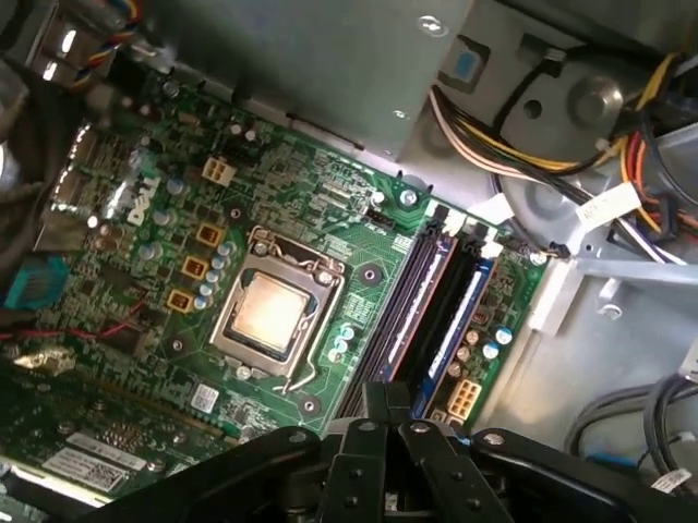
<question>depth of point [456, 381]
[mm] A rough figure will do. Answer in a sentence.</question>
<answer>The depth of point [456, 381] is 215 millimetres.</answer>
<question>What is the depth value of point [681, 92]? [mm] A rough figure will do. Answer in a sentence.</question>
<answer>From the lens, point [681, 92] is about 177 millimetres away.</answer>
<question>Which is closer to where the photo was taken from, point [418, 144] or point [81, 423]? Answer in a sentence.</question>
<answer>Of point [418, 144] and point [81, 423], the camera is closer to point [81, 423].</answer>
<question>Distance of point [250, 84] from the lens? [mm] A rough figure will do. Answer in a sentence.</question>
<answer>The camera sees point [250, 84] at a depth of 202 millimetres.</answer>
